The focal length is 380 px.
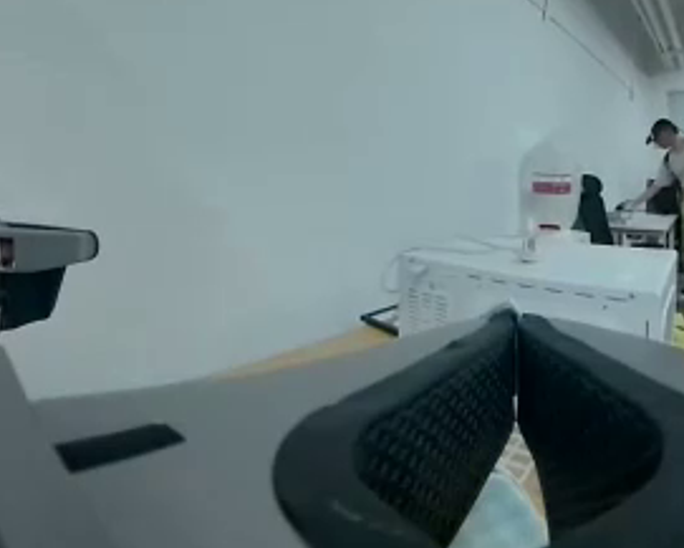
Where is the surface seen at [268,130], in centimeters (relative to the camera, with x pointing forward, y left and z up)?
(96.6, 19.8, 34.1)

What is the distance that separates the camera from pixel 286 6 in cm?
88.4

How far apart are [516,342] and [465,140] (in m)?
1.491

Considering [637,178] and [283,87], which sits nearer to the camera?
[283,87]

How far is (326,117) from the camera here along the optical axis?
1.051 metres

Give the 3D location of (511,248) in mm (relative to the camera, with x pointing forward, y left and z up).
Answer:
(683, -308, 34)

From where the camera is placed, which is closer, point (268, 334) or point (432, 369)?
point (432, 369)

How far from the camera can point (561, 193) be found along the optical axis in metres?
1.613

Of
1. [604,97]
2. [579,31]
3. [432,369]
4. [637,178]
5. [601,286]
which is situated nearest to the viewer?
[432,369]

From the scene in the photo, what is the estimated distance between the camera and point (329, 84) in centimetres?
102.7

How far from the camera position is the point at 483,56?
138.5 centimetres

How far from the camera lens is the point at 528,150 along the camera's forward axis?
171.0 cm

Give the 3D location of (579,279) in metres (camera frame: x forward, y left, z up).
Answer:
(0.481, -0.321, -0.027)

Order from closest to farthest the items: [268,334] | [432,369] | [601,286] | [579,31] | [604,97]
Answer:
1. [432,369]
2. [601,286]
3. [268,334]
4. [579,31]
5. [604,97]

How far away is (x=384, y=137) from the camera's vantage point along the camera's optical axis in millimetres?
1187

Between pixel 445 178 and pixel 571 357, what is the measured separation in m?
1.402

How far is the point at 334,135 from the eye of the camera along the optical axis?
1.082 metres

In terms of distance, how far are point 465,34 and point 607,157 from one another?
2267mm

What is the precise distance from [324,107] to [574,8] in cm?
223.5

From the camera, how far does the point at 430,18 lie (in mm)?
1164

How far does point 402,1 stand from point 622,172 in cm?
327.1

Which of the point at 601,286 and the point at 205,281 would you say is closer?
the point at 601,286

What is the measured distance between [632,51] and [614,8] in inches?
33.62
